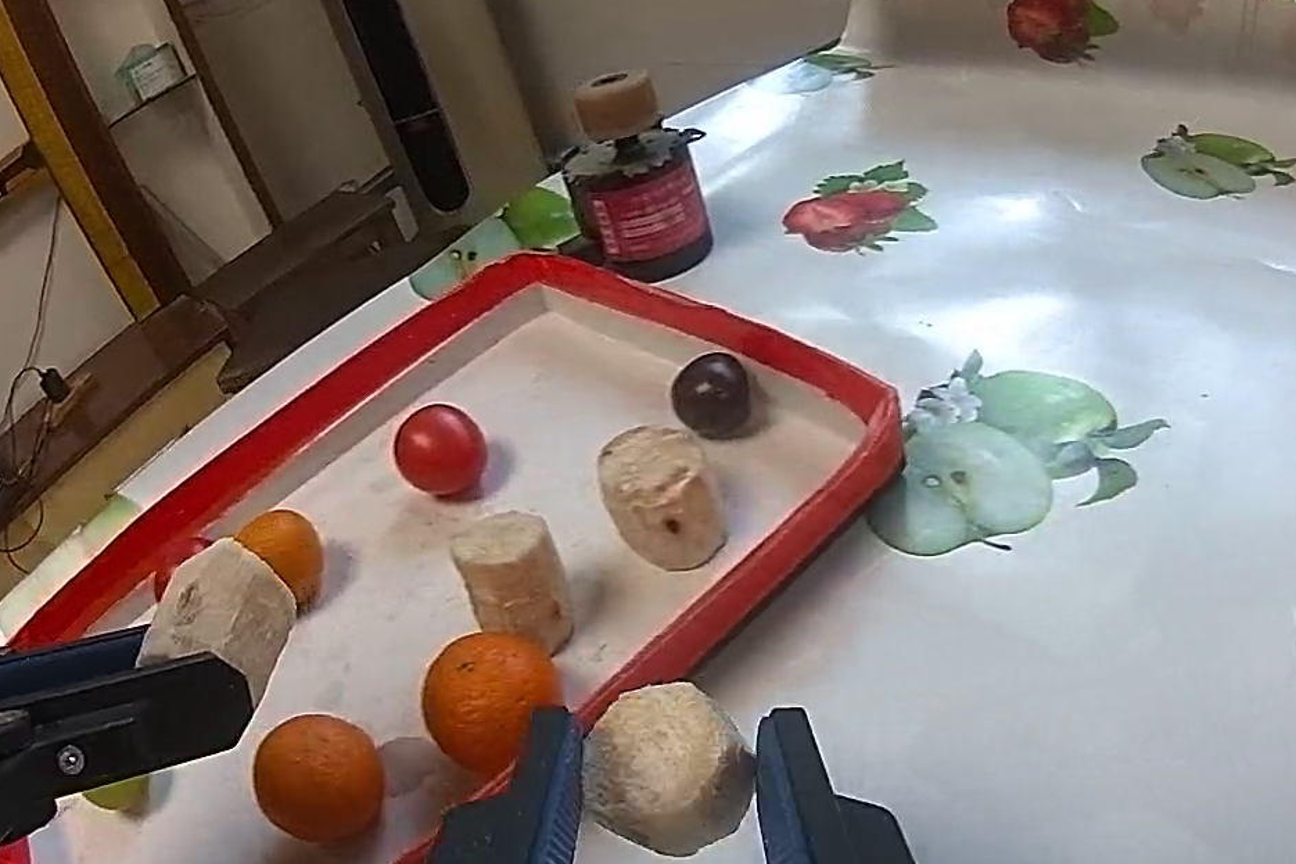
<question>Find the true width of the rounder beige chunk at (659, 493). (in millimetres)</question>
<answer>Best guess: 30 millimetres.</answer>
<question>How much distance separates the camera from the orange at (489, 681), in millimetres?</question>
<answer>Roughly 197 millimetres from the viewpoint.</answer>
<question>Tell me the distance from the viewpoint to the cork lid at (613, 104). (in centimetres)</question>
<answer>Somewhere near 32.0 centimetres.</answer>
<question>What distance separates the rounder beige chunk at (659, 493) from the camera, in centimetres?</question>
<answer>About 23.2 centimetres.</answer>
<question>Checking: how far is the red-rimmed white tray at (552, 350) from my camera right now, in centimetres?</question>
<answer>Depth: 34.6 centimetres.</answer>
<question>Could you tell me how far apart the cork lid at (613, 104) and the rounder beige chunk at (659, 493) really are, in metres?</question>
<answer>About 0.185 metres, straight-line.</answer>
